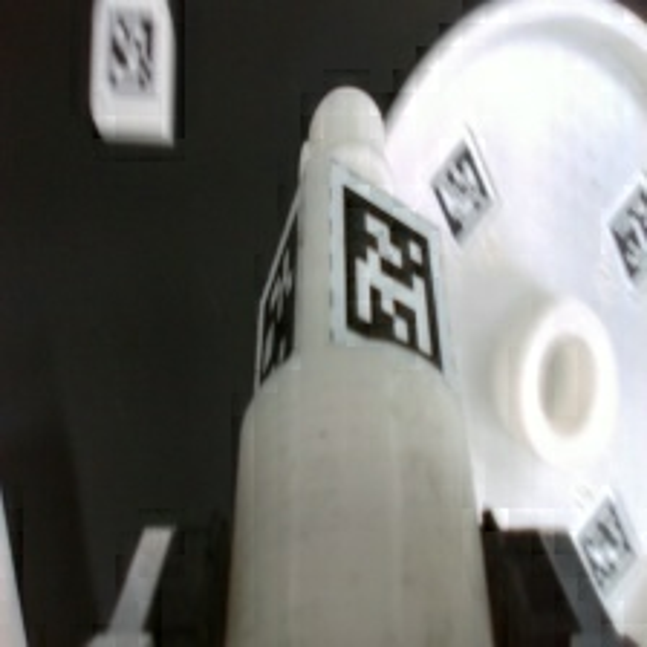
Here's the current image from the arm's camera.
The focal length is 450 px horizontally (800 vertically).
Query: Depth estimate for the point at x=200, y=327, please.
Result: about 0.215 m
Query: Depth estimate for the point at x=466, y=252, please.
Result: about 0.211 m
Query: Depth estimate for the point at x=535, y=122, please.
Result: about 0.209 m
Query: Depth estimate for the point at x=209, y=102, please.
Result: about 0.212 m
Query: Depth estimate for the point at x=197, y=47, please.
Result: about 0.210 m
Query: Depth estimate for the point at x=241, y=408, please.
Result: about 0.218 m
